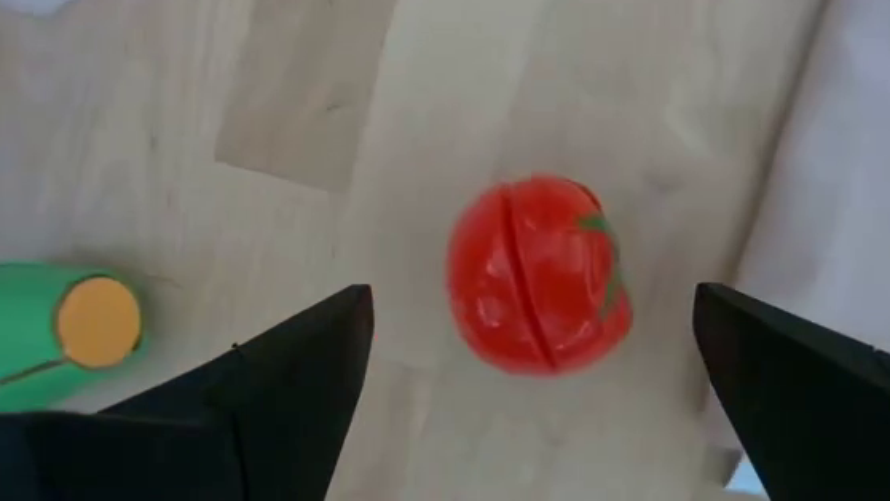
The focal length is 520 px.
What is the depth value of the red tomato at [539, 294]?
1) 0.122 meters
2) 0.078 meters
1

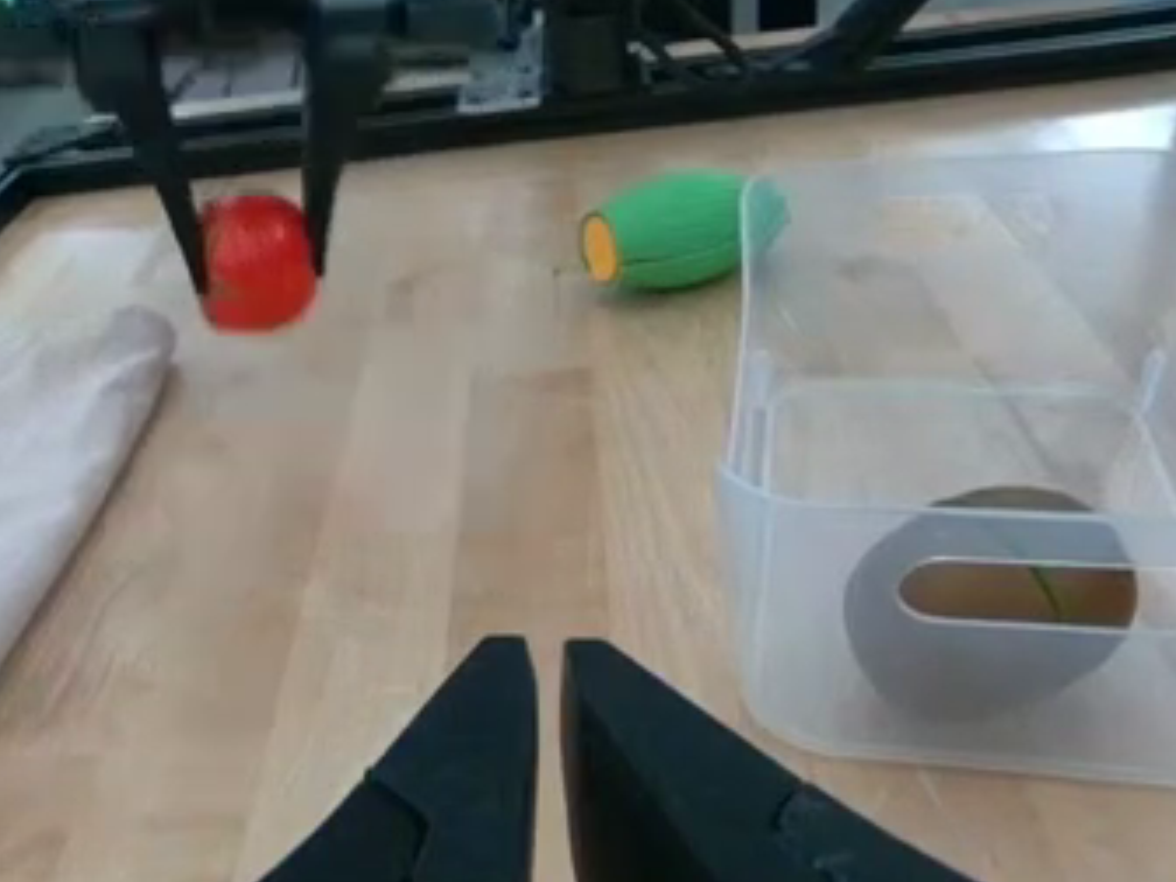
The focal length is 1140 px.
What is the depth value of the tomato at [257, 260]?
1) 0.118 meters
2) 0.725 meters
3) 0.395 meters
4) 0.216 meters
3

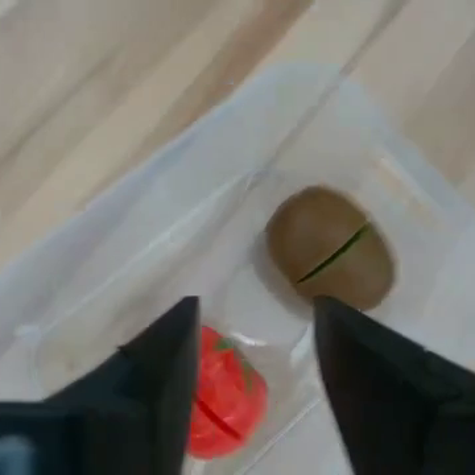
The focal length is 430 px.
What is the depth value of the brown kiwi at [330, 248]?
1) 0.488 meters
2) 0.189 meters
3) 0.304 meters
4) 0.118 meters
2

